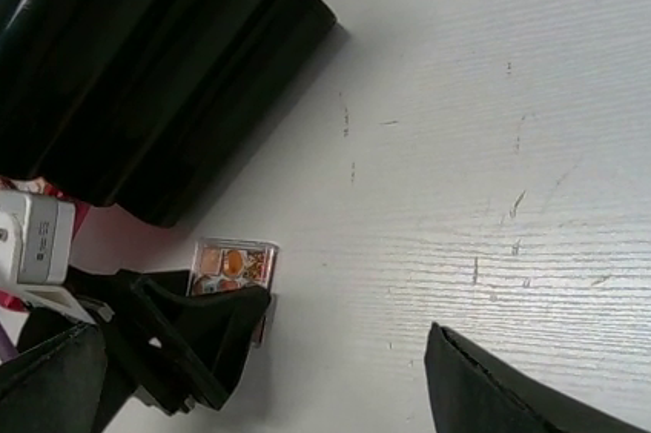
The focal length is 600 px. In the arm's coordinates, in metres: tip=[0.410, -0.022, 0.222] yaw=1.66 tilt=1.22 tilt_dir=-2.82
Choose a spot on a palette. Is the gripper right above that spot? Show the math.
Palette: at (237, 267)
Spot straight below the gripper: (490, 391)
Offset right in the picture ≈ -0.169 m
Offset up in the picture ≈ 0.091 m
Picture right, in the arm's axes = (cos(yaw), sin(yaw)) = (cos(1.66), sin(1.66)) = (-0.089, 0.996)
Picture up, in the arm's axes = (-sin(yaw), cos(yaw)) = (-0.996, -0.089)
Move = offset right × picture right + offset up × picture up = -0.169 × (-0.089, 0.996) + 0.091 × (-0.996, -0.089) = (-0.076, -0.176) m
Goal = tip + move = (0.410, -0.022) + (-0.076, -0.176) = (0.334, -0.198) m
Distance to move = √((-0.076)² + (-0.176)²) = 0.192 m
Lined up (within 0.02 m)? 0.192 ≥ 0.02, so no
